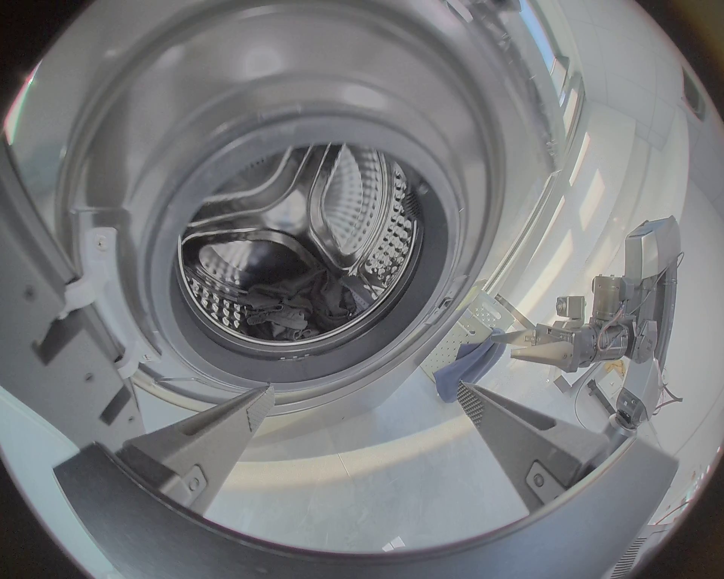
[request] Has pixel (473, 331) got more than 0.43 m of space between it and the camera? Return a boolean.
[reply] true
[request] What's the camera depth reading for pixel (517, 364)?
[reply] about 1.133 m
[request] How far off is pixel (524, 242) from whoever took this picture?
[reply] about 1.732 m
[request] How far does pixel (478, 192) lie from the point of view of this shot?
[reply] about 0.177 m
